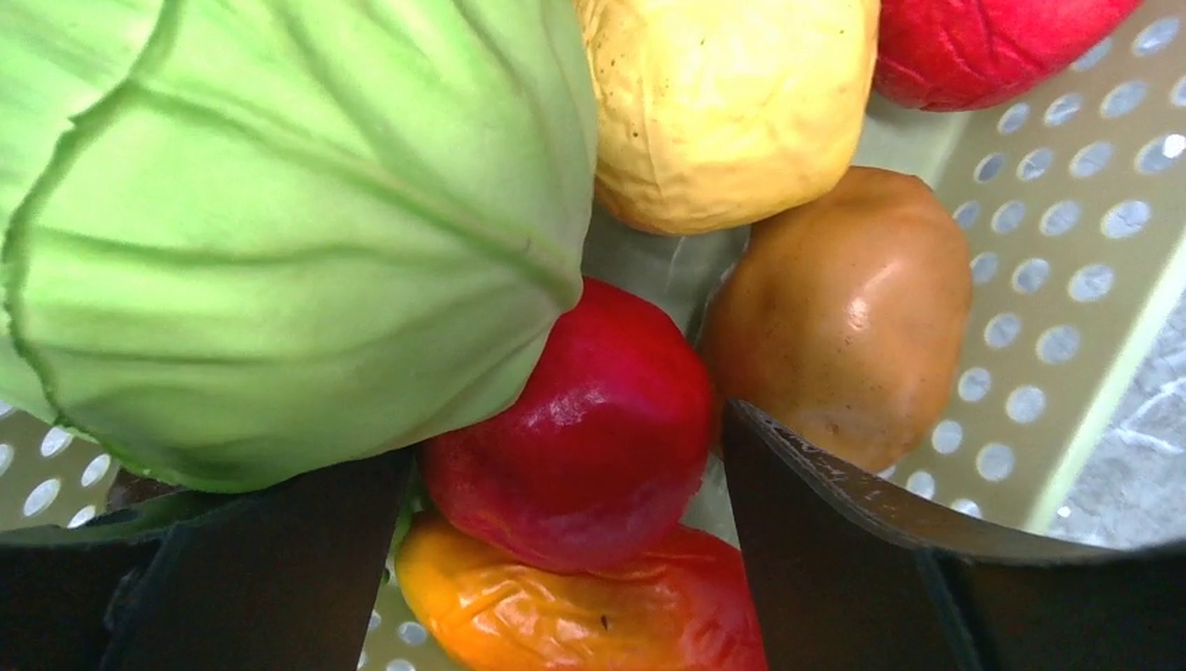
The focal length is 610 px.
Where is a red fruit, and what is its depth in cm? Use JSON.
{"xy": [574, 462], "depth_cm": 13.4}
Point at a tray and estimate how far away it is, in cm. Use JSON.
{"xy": [1063, 280], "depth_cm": 14.0}
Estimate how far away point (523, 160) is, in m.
0.072
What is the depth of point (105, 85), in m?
0.049
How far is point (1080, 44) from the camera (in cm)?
14.2
